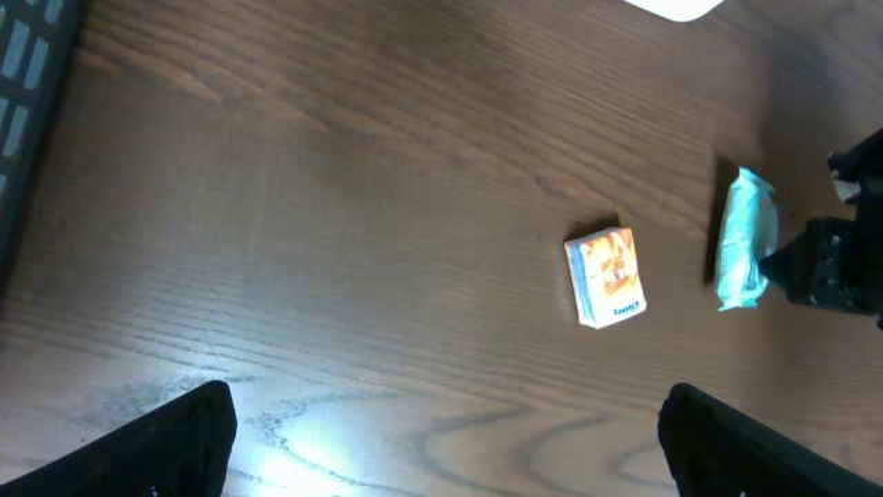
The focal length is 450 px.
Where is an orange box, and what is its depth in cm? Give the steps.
Location: (602, 256)
Endpoints: (597, 234), (615, 322)
Span in the image = sqrt((615 - 597)**2 + (322 - 234)**2) = 90 px
Real span ~ 7.4 cm
Depth = focal length * real span / span in the image = 450 * 7.4 / 90 = 37.0 cm
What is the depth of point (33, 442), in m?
0.276
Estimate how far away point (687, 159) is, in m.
0.422
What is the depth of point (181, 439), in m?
0.078
